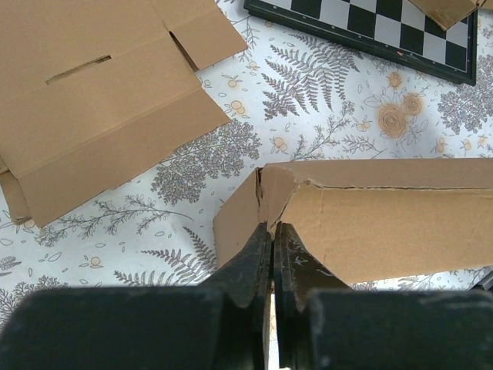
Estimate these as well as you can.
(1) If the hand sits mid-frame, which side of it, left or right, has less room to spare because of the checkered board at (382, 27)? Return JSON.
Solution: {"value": "right"}
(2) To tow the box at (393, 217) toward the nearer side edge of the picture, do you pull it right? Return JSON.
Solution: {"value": "yes"}
